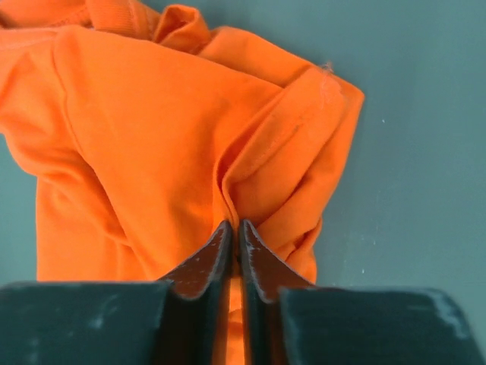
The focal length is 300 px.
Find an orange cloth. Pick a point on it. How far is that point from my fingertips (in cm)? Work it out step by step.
Where the fingertips would meet: at (235, 225), depth ≈ 14.9 cm
Orange cloth: at (159, 125), depth ≈ 14.7 cm
Ahead = object depth - fingertip depth = 14.7 - 14.9 = -0.2 cm
Right of the fingertips ≈ -3.7 cm
Down from the fingertips ≈ -4.9 cm
Distance = √(ahead² + right² + down²) = √((-0.2)² + (-3.7)² + (-4.9)²) = 6.1 cm
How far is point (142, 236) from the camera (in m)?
0.156
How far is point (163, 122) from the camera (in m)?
0.146
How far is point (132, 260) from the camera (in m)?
0.175
